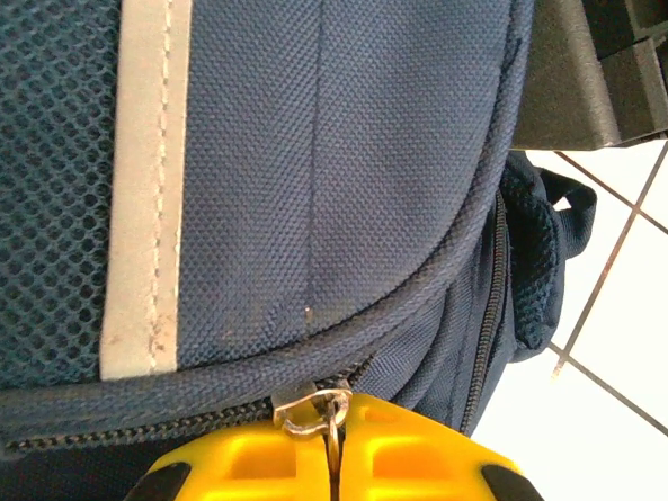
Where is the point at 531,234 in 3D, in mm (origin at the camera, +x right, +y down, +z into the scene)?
(73, -6, 166)

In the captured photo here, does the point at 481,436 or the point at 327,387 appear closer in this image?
the point at 327,387

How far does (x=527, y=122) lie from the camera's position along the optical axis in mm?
108

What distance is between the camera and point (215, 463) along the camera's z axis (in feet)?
0.21

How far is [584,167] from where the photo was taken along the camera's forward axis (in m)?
0.25

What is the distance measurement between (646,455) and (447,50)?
21.9cm

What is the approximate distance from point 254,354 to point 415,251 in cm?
3.4

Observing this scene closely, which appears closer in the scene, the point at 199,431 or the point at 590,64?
the point at 199,431

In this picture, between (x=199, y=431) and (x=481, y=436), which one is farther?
(x=481, y=436)

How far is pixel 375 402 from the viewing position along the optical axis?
86 millimetres

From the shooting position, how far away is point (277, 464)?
73mm

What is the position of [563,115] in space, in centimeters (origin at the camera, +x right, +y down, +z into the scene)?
(5.3, -3.1, 10.3)

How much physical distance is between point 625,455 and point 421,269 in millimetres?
192

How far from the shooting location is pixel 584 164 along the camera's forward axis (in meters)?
0.25

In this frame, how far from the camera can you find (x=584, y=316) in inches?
8.75

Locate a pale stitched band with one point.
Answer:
[142,182]

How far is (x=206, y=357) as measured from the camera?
6.9 cm
